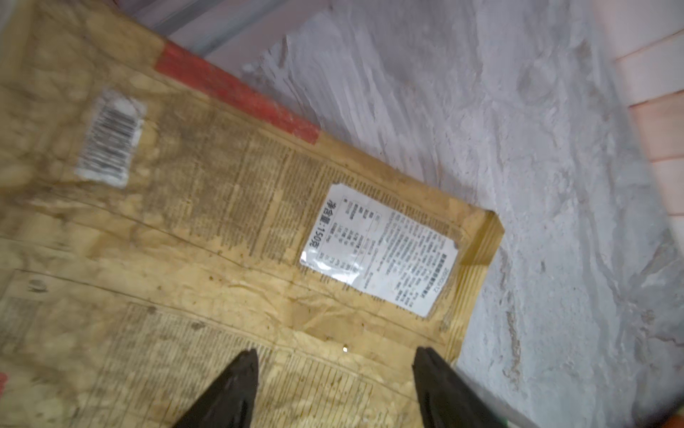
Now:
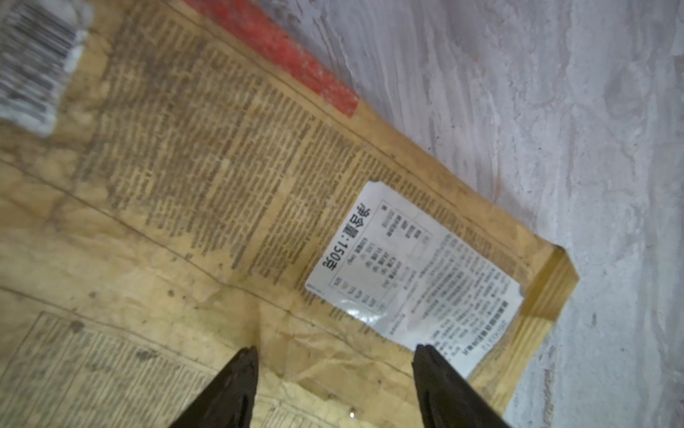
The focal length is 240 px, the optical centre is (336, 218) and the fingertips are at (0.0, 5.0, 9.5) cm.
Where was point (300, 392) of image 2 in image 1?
[307, 339]
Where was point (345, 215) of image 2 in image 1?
[319, 209]
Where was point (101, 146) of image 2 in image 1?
[157, 188]
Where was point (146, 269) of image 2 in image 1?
[193, 264]
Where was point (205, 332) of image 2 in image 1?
[236, 304]
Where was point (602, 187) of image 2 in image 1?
[529, 160]
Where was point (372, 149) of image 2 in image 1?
[331, 163]
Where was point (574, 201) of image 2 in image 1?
[506, 174]
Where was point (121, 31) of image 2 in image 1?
[164, 116]
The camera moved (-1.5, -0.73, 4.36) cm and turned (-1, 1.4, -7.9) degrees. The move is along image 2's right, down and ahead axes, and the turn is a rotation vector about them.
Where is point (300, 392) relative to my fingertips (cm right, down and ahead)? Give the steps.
In image 1: (307, 339)
Lens distortion: small
Without the rotation = (307, 339) rotated by (1, -1.4, 7.9) degrees = (285, 329)
Shift in y = 329 - 392 = -63 px
Pixels from centre = 329 - 218 = 111 px
Depth = (focal length * move down - pixels from centre * move ahead) / shift = (240 * (-0.73) - 111 * 4.36) / (-63) = (-175.2 - 483.96) / (-63) = -659.16 / (-63) = 10.5 cm
Right of the camera: about -1.6 cm
Down from the camera: about 7.1 cm
From the fingertips = (right, down, depth) - fingertips = (-1.6, 7.1, 10.5) - (0.0, 5.0, 9.5) = (-1.6, 2.1, 1.0) cm
Between the fingers? no
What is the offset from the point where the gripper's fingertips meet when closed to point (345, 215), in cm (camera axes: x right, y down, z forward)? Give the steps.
In image 1: (319, 209)
Lens distortion: small
Without the rotation = (319, 209) rotated by (1, -1.4, 7.9) degrees = (315, 202)
Shift in x = 315 - 345 = -30 px
Pixels from centre = 315 - 336 = -21 px
Depth = (focal length * move right - pixels from centre * move ahead) / shift = (240 * (-1.5) - (-21) * 4.36) / (-30) = (-360 - (-91.56)) / (-30) = -268.44 / (-30) = 8.9 cm
Right of the camera = (x - centre x) * depth / focal length = (345 - 336) * 8.9 / 240 = 0.3 cm
Down from the camera = (y - centre y) * depth / focal length = (215 - 218) * 8.9 / 240 = -0.1 cm
From the fingertips = (right, down, depth) - fingertips = (0.3, -0.1, 8.9) - (0.0, 5.0, 9.5) = (0.3, -5.1, -0.6) cm
Between the fingers? no
